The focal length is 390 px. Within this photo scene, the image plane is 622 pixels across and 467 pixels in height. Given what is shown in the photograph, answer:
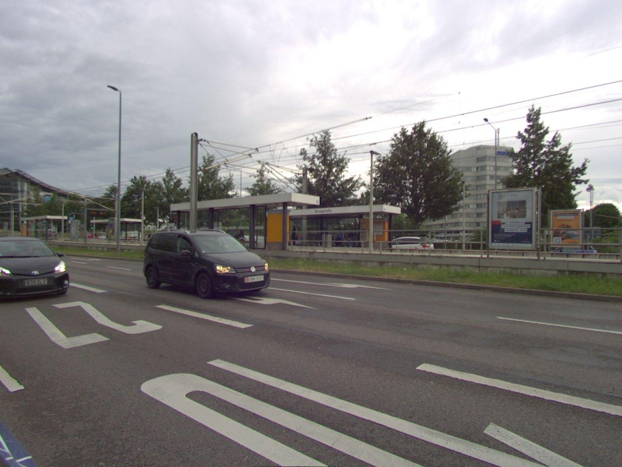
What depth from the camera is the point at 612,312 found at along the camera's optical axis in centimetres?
745

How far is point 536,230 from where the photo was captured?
11864 millimetres

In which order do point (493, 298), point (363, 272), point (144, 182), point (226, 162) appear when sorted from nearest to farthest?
point (493, 298), point (363, 272), point (226, 162), point (144, 182)

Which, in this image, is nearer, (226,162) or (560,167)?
(226,162)

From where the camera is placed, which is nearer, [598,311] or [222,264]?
[598,311]

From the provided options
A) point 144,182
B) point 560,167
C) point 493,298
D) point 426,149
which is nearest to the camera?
point 493,298

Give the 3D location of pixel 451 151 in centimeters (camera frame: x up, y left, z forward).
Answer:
(796, -1403, 3912)

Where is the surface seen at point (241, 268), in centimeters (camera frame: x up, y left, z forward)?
(-88, 179, 996)

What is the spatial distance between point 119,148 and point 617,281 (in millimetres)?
27641

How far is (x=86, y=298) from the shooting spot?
943 cm

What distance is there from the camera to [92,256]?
91.3 feet

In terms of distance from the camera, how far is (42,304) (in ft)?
28.2

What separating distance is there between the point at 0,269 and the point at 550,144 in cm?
3684

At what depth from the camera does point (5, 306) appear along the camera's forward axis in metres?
8.56

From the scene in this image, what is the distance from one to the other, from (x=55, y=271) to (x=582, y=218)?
2247cm

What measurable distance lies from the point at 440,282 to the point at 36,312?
32.1 ft

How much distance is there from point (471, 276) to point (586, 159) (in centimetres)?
2567

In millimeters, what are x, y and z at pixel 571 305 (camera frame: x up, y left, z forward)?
(-1418, -5301, 8064)

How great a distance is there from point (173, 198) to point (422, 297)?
6249cm

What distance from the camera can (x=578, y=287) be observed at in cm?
931

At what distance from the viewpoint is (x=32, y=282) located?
9403 mm

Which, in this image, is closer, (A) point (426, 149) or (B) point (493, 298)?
(B) point (493, 298)

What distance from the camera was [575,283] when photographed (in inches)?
378
